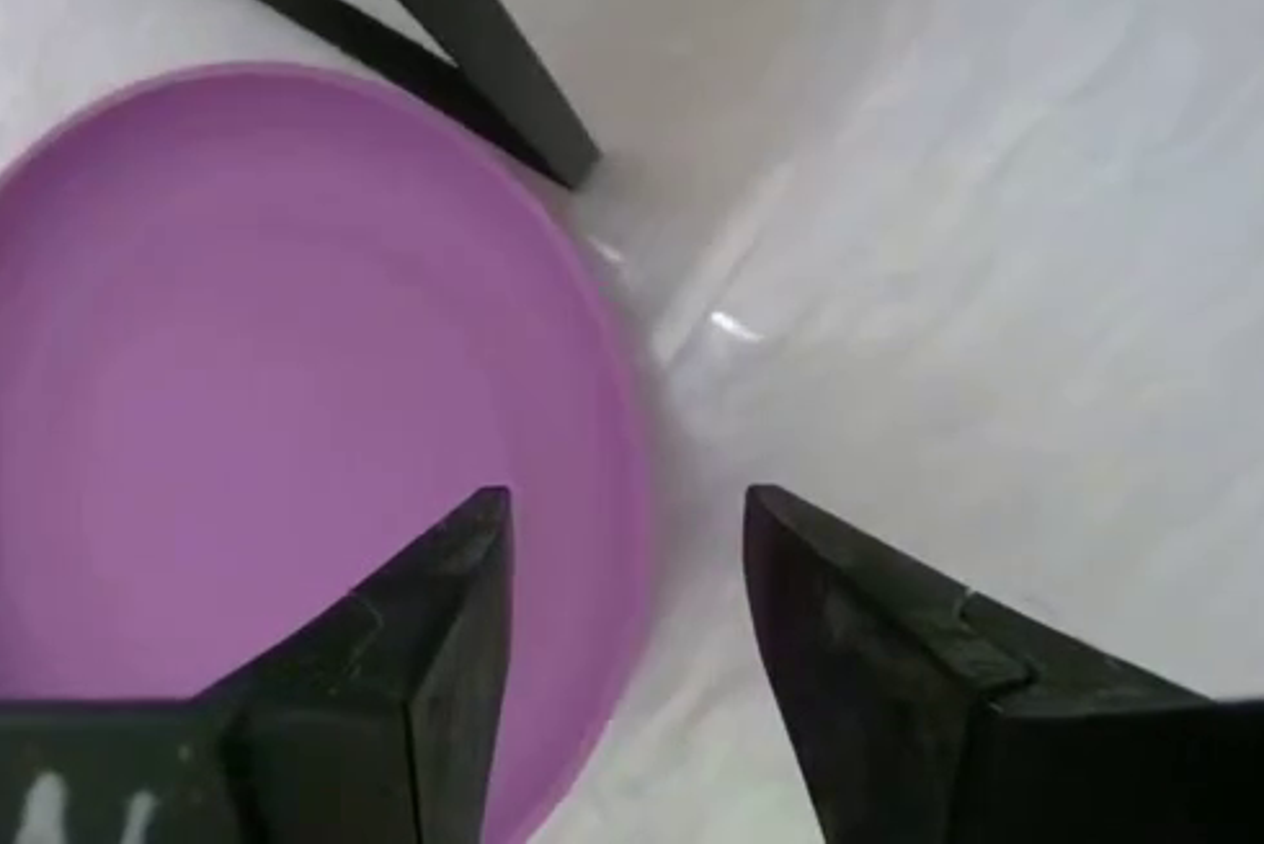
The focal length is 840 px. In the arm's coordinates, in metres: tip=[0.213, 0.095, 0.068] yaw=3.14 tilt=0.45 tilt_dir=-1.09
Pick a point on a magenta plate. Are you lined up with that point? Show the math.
Magenta plate: pixel (308, 341)
Going straight down, the gripper lands at: (675, 491)
Gap right in the image ≈ -0.084 m
Gap up in the image ≈ 0.034 m
Image right, in the arm's axes = (cos(yaw), sin(yaw)) = (cos(3.14), sin(3.14)) = (-1.000, 0.002)
Image up, in the arm's axes = (-sin(yaw), cos(yaw)) = (-0.002, -1.000)
Move = gap right · image right + gap up · image up = -0.084 · (-1.000, 0.002) + 0.034 · (-0.002, -1.000) = (0.084, -0.034) m
Target = tip + move = (0.213, 0.095) + (0.084, -0.034) = (0.297, 0.061) m
Distance to move = √(0.084² + (-0.034)²) = 0.091 m
Lined up (within 0.02 m)? 0.091 ≥ 0.02, so no
